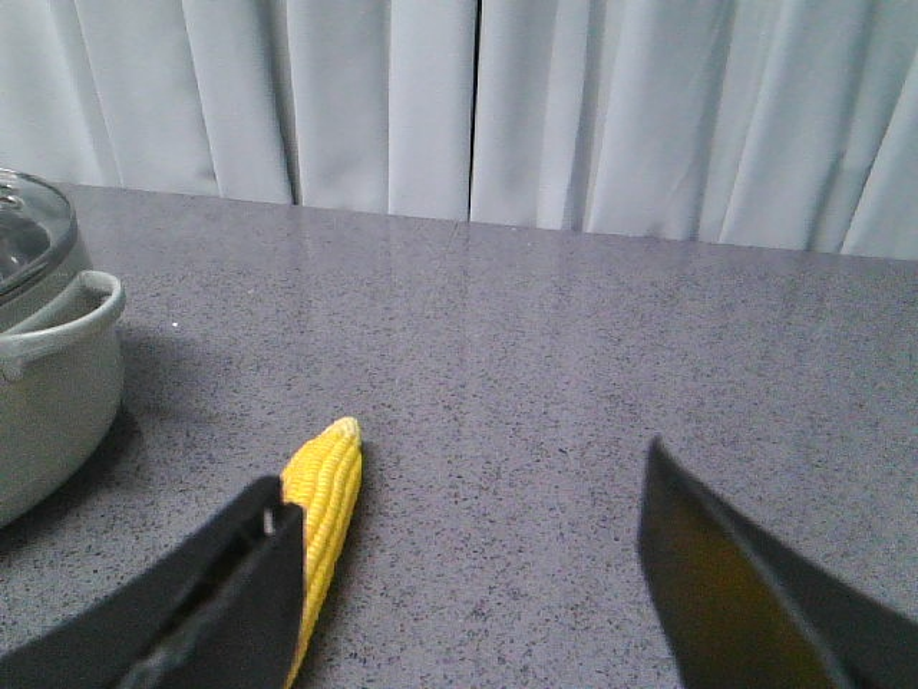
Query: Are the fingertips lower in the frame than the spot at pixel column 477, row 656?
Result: no
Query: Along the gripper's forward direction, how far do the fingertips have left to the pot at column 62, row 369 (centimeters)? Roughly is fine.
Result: 24
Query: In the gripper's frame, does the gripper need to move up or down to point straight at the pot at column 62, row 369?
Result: down
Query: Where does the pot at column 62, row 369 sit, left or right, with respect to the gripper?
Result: left
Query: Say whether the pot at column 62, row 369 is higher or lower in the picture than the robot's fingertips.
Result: higher
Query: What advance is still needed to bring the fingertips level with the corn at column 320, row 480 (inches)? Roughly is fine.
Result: 9
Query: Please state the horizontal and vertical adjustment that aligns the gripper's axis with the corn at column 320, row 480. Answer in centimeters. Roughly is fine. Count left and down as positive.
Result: (+8, +13)
